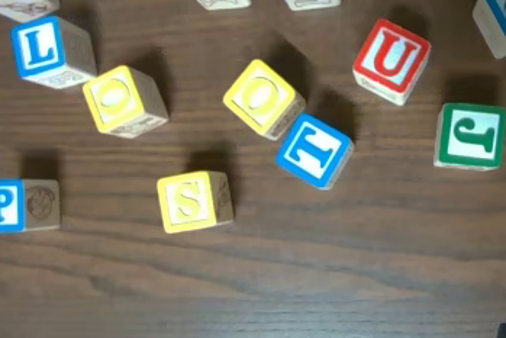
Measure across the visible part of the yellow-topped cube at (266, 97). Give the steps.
Actual size ≈ 2.9 cm
Opposite edges: (245, 123), (282, 80)
Size in the image = √((282 - 245)² + (123 - 80)²) = 57 px
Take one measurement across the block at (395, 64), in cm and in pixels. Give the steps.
Actual size ≈ 3.2 cm
Opposite edges: (362, 48), (419, 76)
Size in the image = √((419 - 362)² + (76 - 48)²) = 64 px
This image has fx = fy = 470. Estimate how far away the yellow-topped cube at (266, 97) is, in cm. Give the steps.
Distance = focal length · actual size / size in the image = 470 · 2.9 / 57 = 23.9 cm
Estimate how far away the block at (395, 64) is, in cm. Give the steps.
Distance = focal length · actual size / size in the image = 470 · 3.2 / 64 = 23.5 cm
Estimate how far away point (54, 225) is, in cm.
29.2
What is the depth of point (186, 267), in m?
0.285
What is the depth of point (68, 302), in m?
0.297
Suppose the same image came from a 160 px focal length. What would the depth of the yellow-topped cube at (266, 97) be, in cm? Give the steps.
Distance = focal length · actual size / size in the image = 160 · 2.9 / 57 = 8.1 cm
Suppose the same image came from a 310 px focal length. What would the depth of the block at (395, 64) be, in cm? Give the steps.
Distance = focal length · actual size / size in the image = 310 · 3.2 / 64 = 15.5 cm
